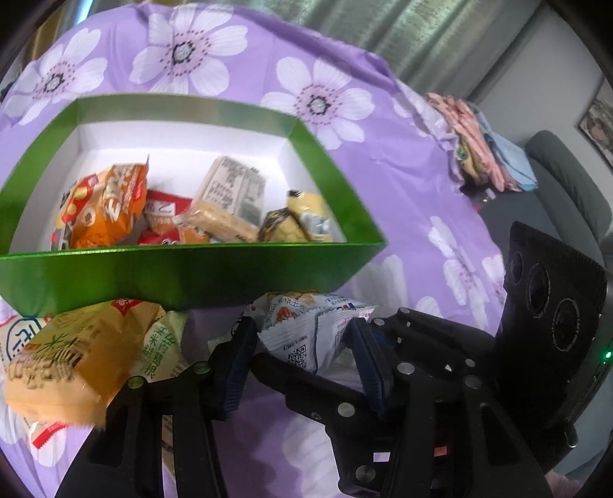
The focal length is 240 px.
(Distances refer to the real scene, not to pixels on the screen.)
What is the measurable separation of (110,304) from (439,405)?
0.490 feet

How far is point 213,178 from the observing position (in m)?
0.177

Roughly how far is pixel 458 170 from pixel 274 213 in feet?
2.256

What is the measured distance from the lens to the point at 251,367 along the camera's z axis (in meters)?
0.098

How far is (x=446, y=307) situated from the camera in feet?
0.919

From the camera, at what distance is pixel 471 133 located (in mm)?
497

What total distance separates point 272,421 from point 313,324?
0.254 ft

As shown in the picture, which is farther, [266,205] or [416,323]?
[266,205]

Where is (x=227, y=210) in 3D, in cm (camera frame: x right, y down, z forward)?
(-5.7, -3.8, 16.7)

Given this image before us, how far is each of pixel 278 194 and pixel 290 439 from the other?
9.22 inches

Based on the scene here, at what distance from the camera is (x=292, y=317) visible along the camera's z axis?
10.2 cm

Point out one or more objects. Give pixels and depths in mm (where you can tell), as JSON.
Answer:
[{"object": "yellow snack packet", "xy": [72, 360]}, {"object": "orange packet", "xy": [107, 211], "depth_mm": 100}, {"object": "green box", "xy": [184, 268], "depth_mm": 99}, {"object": "white-blue snack packet", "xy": [310, 329], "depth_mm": 105}, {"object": "grey chair", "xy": [566, 184]}]

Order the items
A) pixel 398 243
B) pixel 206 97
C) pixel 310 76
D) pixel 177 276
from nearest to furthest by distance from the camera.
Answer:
1. pixel 177 276
2. pixel 206 97
3. pixel 398 243
4. pixel 310 76

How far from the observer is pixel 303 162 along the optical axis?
0.245m

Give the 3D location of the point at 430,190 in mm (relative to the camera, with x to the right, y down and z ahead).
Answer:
(330, -186, 535)

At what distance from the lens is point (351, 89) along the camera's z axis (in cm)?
39.9

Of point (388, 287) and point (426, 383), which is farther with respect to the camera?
point (388, 287)

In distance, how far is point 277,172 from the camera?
0.280 metres
